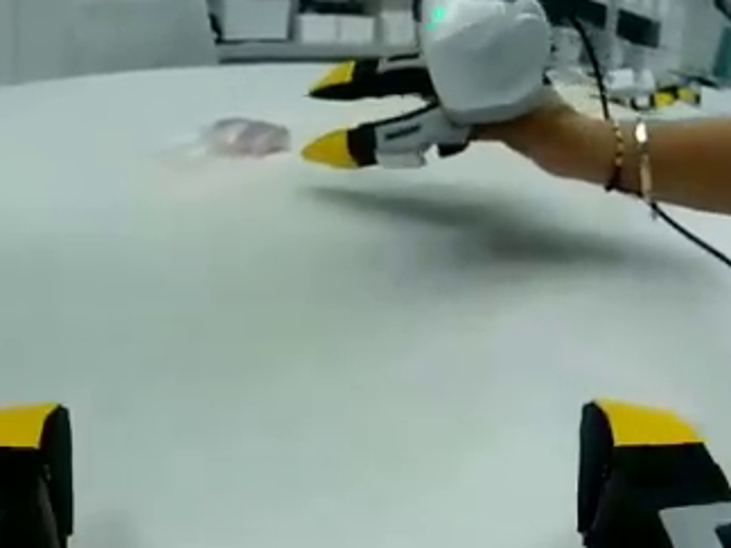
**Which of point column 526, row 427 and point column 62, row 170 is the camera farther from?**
point column 62, row 170

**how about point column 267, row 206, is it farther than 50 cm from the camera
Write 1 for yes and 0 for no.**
0

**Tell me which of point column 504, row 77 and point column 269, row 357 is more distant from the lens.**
point column 504, row 77

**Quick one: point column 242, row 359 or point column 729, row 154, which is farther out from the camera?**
point column 729, row 154

